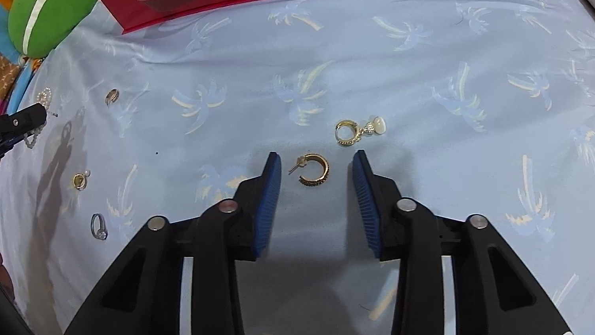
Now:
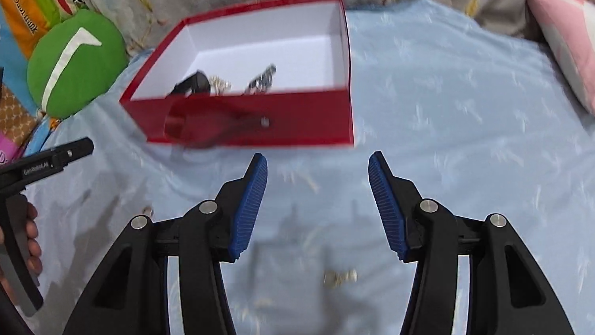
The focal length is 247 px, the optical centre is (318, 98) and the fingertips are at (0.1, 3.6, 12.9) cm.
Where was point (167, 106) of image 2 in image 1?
out of view
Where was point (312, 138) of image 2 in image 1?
out of view
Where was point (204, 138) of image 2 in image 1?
out of view
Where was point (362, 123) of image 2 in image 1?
out of view
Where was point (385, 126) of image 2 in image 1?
out of view
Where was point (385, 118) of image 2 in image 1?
out of view
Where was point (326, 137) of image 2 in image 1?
out of view
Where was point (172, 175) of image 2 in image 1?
[144, 50]
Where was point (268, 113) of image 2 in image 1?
out of view
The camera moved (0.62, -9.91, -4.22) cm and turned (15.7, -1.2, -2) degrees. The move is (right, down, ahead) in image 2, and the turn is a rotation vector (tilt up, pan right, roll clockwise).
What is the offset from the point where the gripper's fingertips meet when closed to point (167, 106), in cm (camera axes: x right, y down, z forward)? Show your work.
Match in image 1: out of view, so can't triangulate
Estimated depth ≈ 26.5 cm
Right of the camera ≈ -18.8 cm
Down from the camera ≈ 0.9 cm
From the fingertips = (right, down, depth) − fingertips = (-18.8, 0.9, 26.5) − (0.1, 3.6, 12.9) = (-18.9, -2.7, 13.6) cm
Would closing now pinch that exact spot? no
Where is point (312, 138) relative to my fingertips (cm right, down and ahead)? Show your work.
Match in image 1: out of view, so can't triangulate
Estimated depth ≈ 29.6 cm
Right of the camera = (x − centre x) × depth / focal length = (312 − 318) × 29.6 / 247 = -0.7 cm
Down from the camera = (y − centre y) × depth / focal length = (138 − 98) × 29.6 / 247 = 4.8 cm
From the fingertips = (right, down, depth) − fingertips = (-0.7, 4.8, 29.6) − (0.1, 3.6, 12.9) = (-0.8, 1.2, 16.7) cm
Would closing now pinch that exact spot? no
